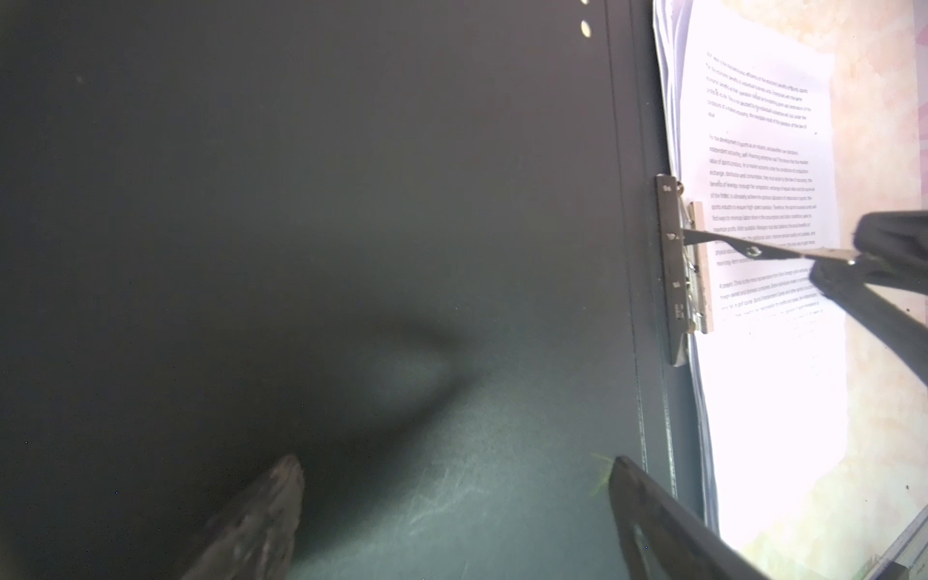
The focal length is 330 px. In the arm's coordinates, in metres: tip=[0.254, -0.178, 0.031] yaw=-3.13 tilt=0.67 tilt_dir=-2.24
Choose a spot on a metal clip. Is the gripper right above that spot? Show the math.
Metal clip: pixel (675, 271)
Going straight down, the gripper lands at: (421, 443)
Error right in the image ≈ 0.148 m
Error up in the image ≈ 0.061 m
Image right, in the arm's axes = (cos(yaw), sin(yaw)) = (cos(-3.13), sin(-3.13)) = (-1.000, -0.012)
Image up, in the arm's axes = (-sin(yaw), cos(yaw)) = (0.012, -1.000)
Move = error right · image right + error up · image up = 0.148 · (-1.000, -0.012) + 0.061 · (0.012, -1.000) = (-0.147, -0.063) m
New position = tip + move = (0.254, -0.178) + (-0.147, -0.063) = (0.107, -0.241) m
Distance to move = √((-0.147)² + (-0.063)²) = 0.160 m
Lined up (within 0.02 m)? 0.160 ≥ 0.02, so no
